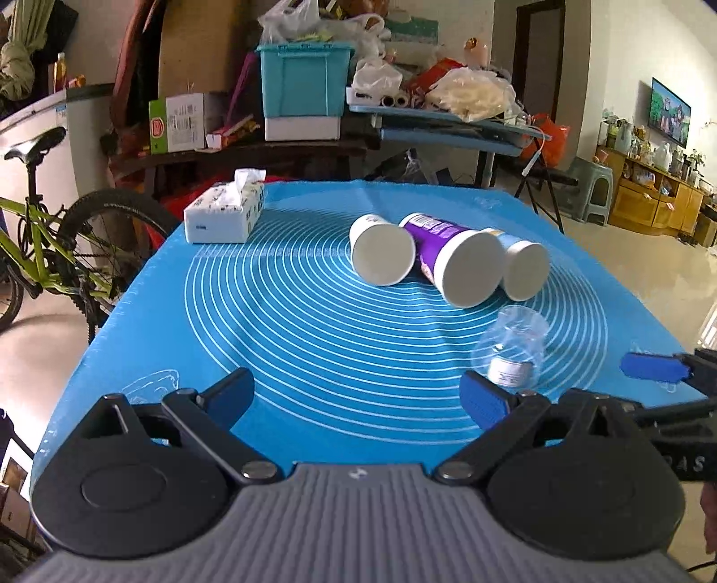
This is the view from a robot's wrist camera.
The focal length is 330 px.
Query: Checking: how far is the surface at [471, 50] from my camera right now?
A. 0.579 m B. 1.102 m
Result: B
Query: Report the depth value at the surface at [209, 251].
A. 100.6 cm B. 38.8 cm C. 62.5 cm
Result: B
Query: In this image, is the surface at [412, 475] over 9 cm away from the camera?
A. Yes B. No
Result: B
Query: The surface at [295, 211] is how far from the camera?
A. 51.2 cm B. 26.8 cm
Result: A
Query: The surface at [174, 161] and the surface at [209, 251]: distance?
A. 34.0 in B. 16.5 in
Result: A
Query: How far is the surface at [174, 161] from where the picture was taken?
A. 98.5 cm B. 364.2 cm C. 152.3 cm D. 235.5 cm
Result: A
